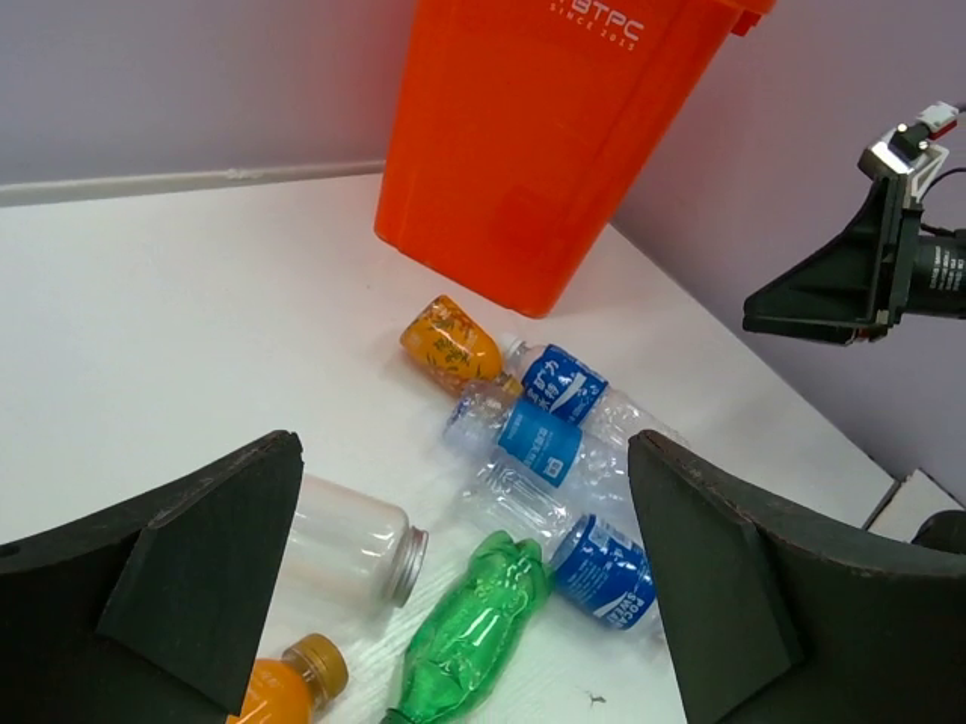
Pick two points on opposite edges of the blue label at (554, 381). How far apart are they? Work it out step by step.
Physical size ≈ 6.7 cm
Endpoints: (532, 365), (592, 407)
Size in pixels = √((592 − 532)² + (407 − 365)²) = 73 px
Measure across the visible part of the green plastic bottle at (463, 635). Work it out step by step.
Physical size ≈ 5.9 cm
Endpoints: (430, 615), (507, 661)
Size in pixels = √((507 − 430)² + (661 − 615)²) = 90 px
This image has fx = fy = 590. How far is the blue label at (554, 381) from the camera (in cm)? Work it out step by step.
Distance = focal length × physical size / size in pixels = 590 × 6.7 / 73 = 54.2 cm
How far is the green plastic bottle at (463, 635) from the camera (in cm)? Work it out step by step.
Distance = focal length × physical size / size in pixels = 590 × 5.9 / 90 = 38.7 cm
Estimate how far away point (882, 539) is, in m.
0.077
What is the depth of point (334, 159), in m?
0.769
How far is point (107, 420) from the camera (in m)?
0.429
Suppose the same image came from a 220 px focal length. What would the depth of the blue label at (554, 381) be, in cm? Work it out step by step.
Distance = focal length × physical size / size in pixels = 220 × 6.7 / 73 = 20.2 cm
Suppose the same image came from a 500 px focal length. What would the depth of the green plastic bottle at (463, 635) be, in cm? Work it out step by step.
Distance = focal length × physical size / size in pixels = 500 × 5.9 / 90 = 32.8 cm
